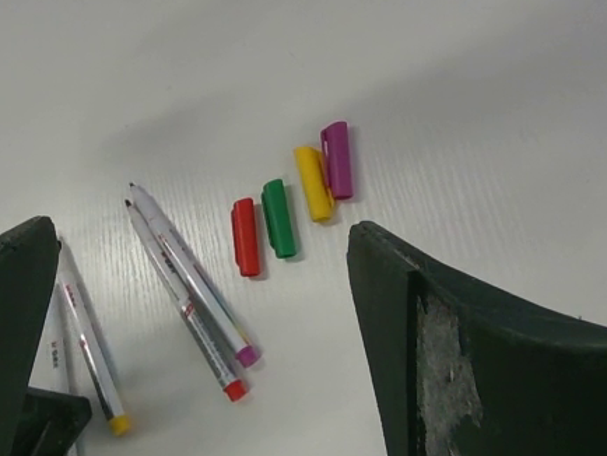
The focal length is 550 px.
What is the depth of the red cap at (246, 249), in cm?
30.1
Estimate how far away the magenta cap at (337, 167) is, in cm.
29.7
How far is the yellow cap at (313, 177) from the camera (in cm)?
30.1
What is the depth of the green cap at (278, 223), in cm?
29.6
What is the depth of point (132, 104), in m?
0.37
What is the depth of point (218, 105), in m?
0.34
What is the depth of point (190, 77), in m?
0.36
